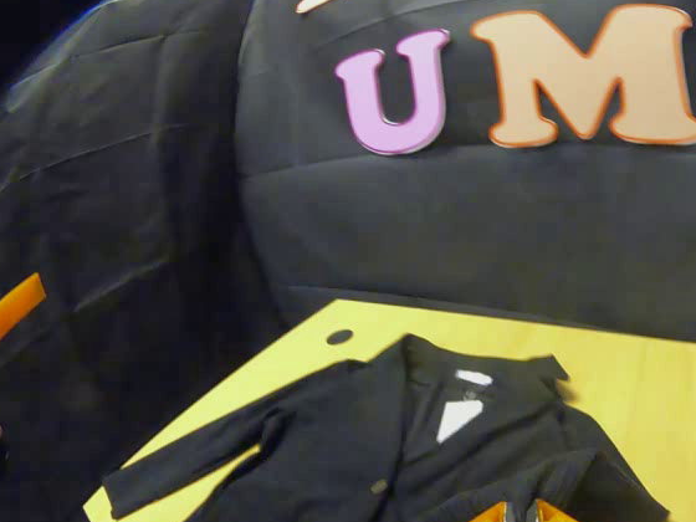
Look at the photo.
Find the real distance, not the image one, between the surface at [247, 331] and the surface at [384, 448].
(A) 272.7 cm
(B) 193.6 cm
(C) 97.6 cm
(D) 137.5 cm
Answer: (C) 97.6 cm
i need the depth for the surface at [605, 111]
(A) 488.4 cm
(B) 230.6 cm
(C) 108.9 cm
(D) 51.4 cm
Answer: (D) 51.4 cm
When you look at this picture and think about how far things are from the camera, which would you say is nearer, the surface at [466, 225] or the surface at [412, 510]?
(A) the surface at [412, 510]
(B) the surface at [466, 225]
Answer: (A) the surface at [412, 510]
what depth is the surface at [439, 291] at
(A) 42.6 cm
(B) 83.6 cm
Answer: (B) 83.6 cm
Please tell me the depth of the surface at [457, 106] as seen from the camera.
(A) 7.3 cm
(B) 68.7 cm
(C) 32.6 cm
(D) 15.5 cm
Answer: (B) 68.7 cm
